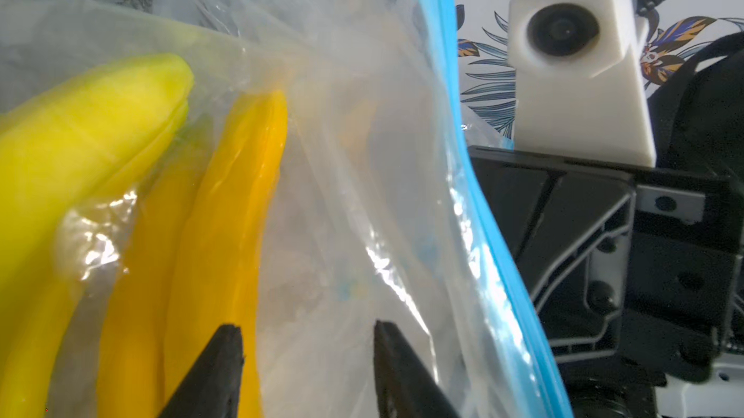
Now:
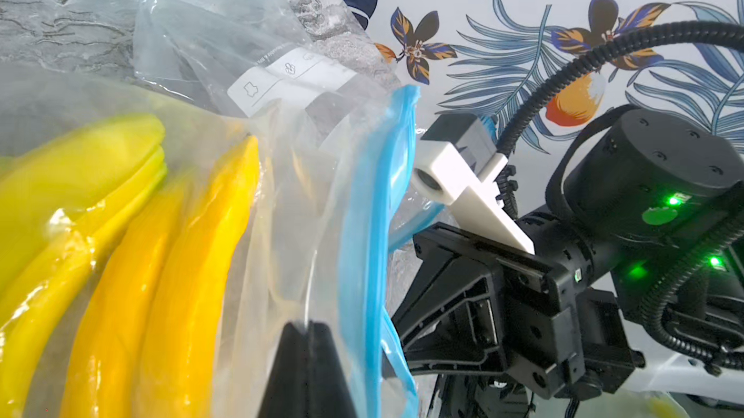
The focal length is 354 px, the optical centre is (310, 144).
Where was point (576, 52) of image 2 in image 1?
hidden
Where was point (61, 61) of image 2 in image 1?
[65, 7]
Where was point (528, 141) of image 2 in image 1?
hidden
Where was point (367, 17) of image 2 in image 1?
hidden
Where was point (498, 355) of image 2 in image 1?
moved
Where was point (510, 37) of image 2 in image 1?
hidden
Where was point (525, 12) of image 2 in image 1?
hidden
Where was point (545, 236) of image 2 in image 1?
moved
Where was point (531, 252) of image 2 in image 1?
moved
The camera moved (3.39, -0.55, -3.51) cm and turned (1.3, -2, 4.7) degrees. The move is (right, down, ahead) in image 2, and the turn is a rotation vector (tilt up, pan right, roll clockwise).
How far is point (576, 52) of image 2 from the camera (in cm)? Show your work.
Same point in image 1: hidden, so can't triangulate
Depth by eye ~ 52.2 cm
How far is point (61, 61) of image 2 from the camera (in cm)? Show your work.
Same point in image 1: (65, 7)
Lens distortion: small, but non-square pixels can throw off triangulation
Depth by eye ~ 27.5 cm
